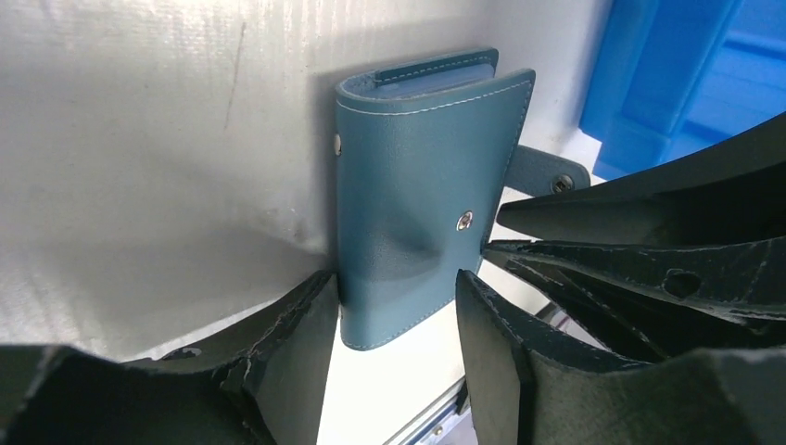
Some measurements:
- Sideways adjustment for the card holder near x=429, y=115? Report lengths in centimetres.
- Right 1.0 cm.
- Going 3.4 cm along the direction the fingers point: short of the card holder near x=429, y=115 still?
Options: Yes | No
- No
